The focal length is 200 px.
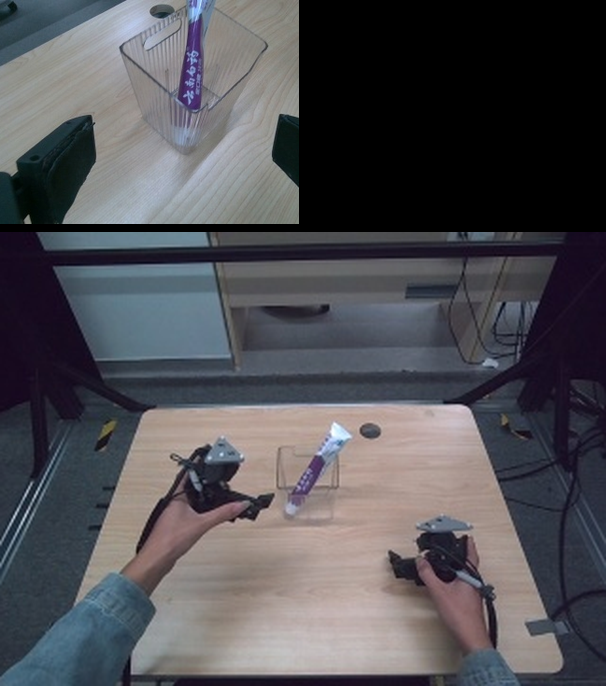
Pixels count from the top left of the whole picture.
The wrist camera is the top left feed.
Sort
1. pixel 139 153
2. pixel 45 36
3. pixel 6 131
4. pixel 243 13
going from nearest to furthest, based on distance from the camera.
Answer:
pixel 139 153 → pixel 6 131 → pixel 243 13 → pixel 45 36

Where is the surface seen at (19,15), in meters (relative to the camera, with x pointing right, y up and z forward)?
(-0.940, 0.701, 1.519)

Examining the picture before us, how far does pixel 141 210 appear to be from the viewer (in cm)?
21.3

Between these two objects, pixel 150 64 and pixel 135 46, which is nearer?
pixel 135 46

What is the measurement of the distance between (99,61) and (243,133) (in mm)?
244

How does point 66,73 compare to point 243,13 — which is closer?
point 66,73

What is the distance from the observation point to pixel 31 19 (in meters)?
1.484

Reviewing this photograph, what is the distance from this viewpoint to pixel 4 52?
1315 mm

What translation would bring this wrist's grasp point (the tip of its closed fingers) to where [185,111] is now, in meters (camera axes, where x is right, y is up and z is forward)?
(0.012, 0.008, 0.045)

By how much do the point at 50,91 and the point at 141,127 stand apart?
15.1 cm

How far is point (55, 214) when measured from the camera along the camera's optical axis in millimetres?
66

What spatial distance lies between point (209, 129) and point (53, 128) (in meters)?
0.201

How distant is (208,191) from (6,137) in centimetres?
26.1

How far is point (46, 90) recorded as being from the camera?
312mm

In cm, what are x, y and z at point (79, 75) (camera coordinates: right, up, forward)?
(-10.8, 5.8, 32.3)

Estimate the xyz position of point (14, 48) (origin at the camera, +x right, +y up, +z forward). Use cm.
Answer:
(-85.2, 40.6, 132.9)

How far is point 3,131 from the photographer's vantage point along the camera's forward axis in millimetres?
279

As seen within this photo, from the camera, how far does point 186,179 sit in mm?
225

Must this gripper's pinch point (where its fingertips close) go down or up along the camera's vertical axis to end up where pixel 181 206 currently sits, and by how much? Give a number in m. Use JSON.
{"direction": "down", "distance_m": 0.092}

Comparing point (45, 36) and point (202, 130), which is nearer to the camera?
point (202, 130)

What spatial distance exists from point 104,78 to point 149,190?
180 mm

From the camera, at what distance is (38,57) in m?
0.351

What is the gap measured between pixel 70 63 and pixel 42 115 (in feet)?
0.324

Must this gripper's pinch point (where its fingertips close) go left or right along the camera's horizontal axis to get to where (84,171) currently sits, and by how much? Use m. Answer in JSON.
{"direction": "left", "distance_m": 0.043}

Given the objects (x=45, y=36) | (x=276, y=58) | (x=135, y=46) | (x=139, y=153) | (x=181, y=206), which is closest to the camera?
(x=135, y=46)

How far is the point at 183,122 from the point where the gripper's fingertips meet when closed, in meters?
0.064

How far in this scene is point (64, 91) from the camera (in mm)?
307
